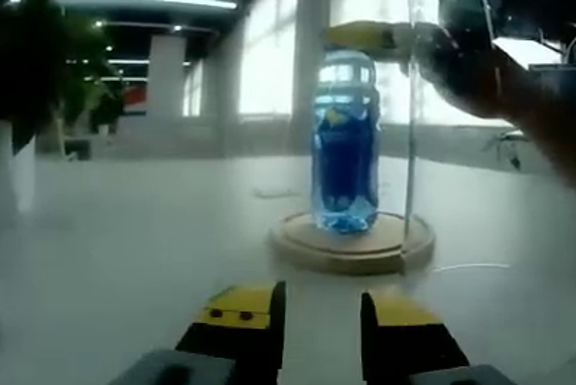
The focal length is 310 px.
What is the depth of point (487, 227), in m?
0.373
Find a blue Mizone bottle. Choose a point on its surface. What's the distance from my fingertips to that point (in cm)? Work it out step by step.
Where the fingertips would meet: pixel (329, 272), depth ≈ 12.4 cm
Blue Mizone bottle: pixel (346, 131), depth ≈ 29.1 cm
Forward = object depth - fingertip depth = 29.1 - 12.4 = 16.7 cm
Right of the fingertips ≈ 1.3 cm
Down from the fingertips ≈ -7.2 cm
Distance = √(forward² + right² + down²) = √(16.7² + 1.3² + (-7.2)²) = 18.2 cm
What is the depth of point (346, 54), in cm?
28.7
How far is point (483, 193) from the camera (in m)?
0.588
